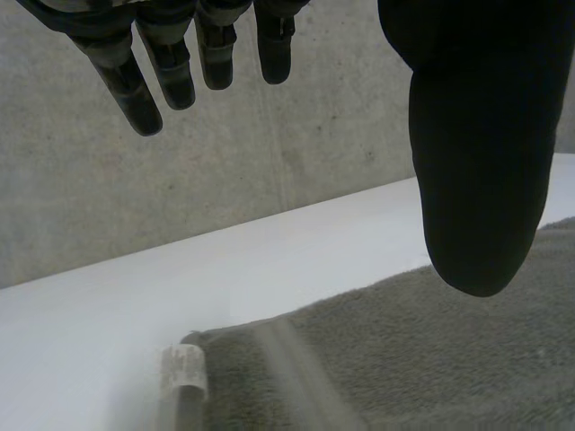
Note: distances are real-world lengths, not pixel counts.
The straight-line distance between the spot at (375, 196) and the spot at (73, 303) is 55.7 cm.
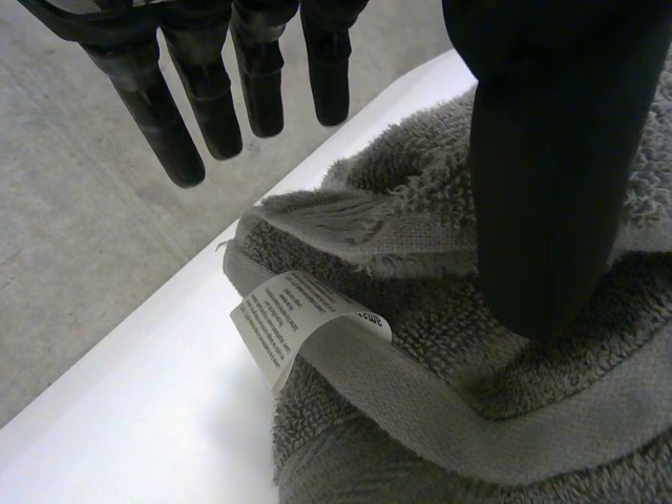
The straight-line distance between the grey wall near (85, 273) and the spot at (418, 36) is 90.4 cm.
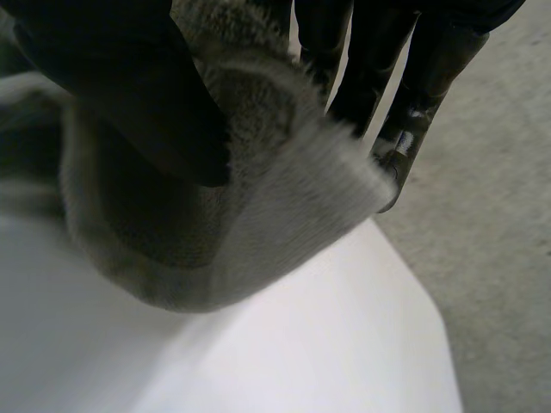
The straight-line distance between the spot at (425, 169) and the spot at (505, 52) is 21.7 cm.
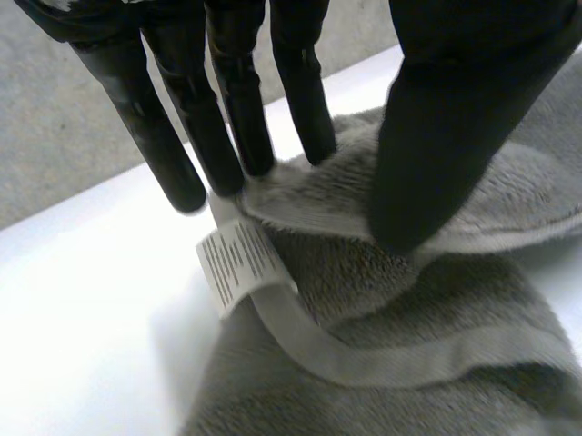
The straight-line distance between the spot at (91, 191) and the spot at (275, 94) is 37.9 cm.
